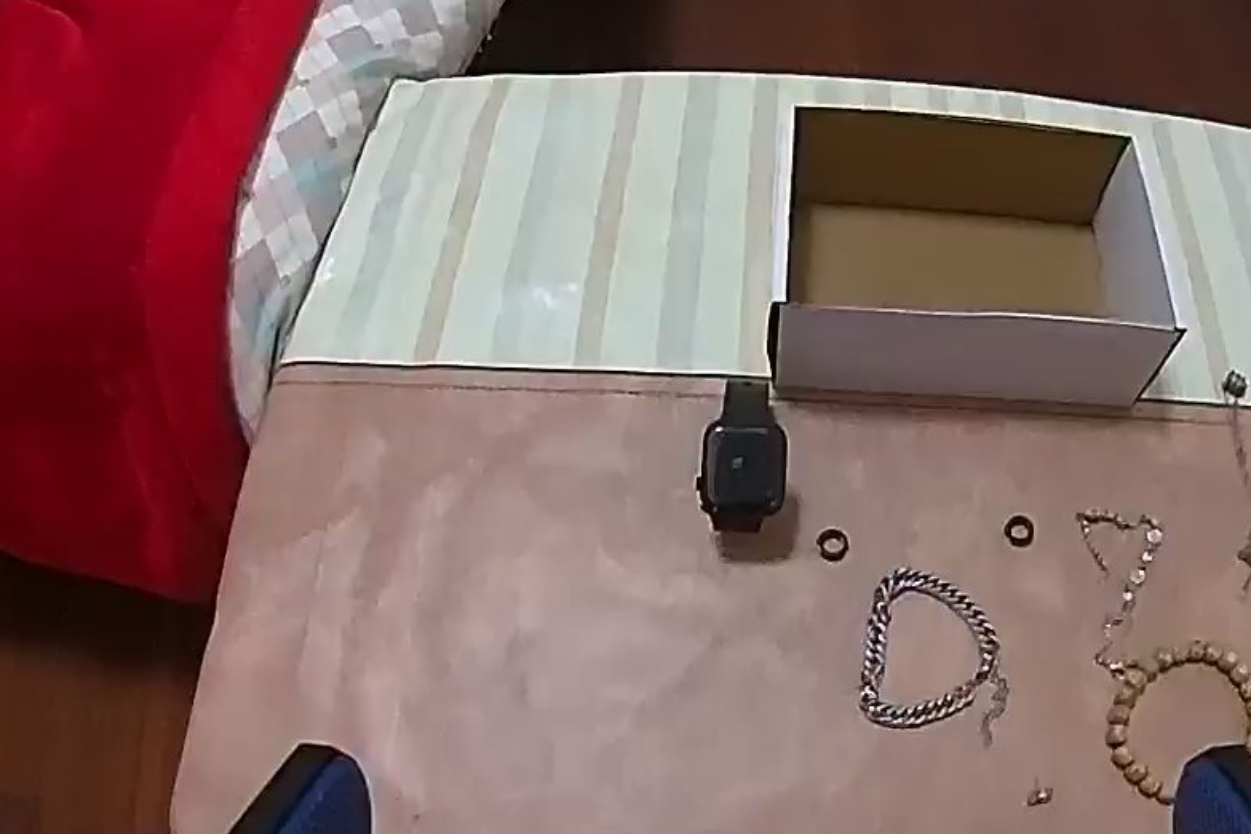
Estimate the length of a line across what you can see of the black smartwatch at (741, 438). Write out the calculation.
Real size ≈ 6.6 cm
Edge pixels: (741, 381), (741, 532)
Size in pixels = 532 - 381 = 151 px
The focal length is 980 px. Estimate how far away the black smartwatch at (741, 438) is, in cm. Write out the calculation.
Depth = focal length · real size / size in pixels = 980 · 6.6 / 151 = 42.8 cm
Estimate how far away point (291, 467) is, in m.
0.435
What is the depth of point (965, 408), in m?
0.458
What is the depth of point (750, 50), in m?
1.198
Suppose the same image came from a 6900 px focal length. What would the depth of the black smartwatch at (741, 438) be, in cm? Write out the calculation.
Depth = focal length · real size / size in pixels = 6900 · 6.6 / 151 = 301.6 cm
